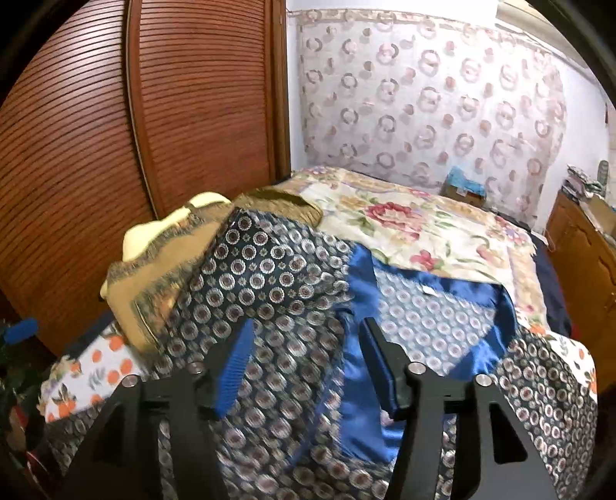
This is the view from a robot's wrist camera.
Question: How far is the floral bedcover @ (416, 231) away from point (164, 292), in cm?
Answer: 85.6 centimeters

Question: Quick one: point (375, 343) nearer the lens than the floral bedcover @ (416, 231)?
Answer: yes

Question: Tell me if point (442, 243) is nearer to the camera than 100 centimeters.
Answer: yes

Question: farther from camera: point (349, 112) or point (394, 349)?
Answer: point (349, 112)

